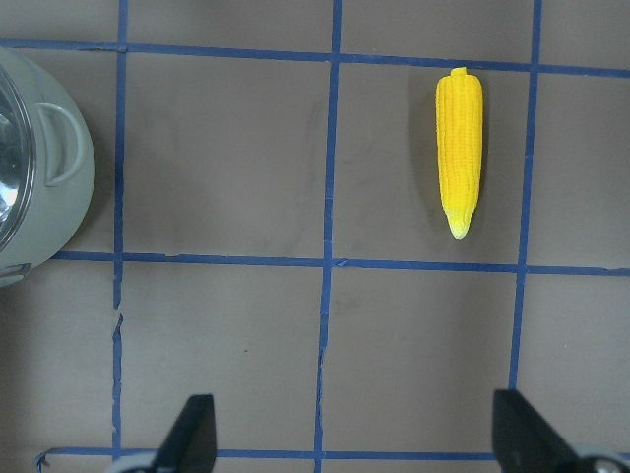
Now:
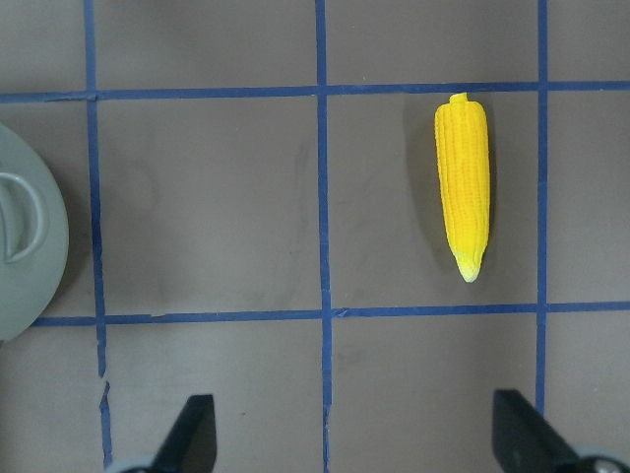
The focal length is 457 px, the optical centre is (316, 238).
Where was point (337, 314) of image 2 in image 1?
[336, 264]
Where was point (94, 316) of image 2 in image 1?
[113, 253]
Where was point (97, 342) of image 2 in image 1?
[114, 277]
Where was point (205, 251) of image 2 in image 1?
[219, 199]
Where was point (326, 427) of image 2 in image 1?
[320, 367]
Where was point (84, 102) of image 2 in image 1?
[114, 54]
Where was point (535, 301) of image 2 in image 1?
[515, 262]
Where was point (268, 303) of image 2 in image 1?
[274, 249]
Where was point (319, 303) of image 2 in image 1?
[321, 252]
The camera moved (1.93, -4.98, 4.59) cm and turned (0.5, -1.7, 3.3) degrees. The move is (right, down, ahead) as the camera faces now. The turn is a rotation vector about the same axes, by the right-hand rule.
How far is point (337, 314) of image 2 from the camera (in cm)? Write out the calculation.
Match in image 1: (336, 264)
Lens distortion: small
Corrected for the turn = (336, 264) rotated by (-0.5, 1.7, -3.3) degrees = (351, 266)
Shift in y = 266 - 314 = -48 px
Pixels from centre = 266 - 238 = 28 px
Depth = (focal length * move down - pixels from centre * move ahead) / shift = (457 * (-4.98) - 28 * 4.59) / (-48) = (-2275.86 - 128.52) / (-48) = -2404.38 / (-48) = 50.1 cm
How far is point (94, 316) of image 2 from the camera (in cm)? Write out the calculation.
Match in image 1: (113, 253)
Lens distortion: small
Corrected for the turn = (113, 253) rotated by (-0.5, 1.7, -3.3) degrees = (130, 268)
Shift in y = 268 - 316 = -48 px
Pixels from centre = 268 - 238 = 30 px
Depth = (focal length * move down - pixels from centre * move ahead) / shift = (457 * (-4.98) - 30 * 4.59) / (-48) = (-2275.86 - 137.7) / (-48) = -2413.56 / (-48) = 50.3 cm
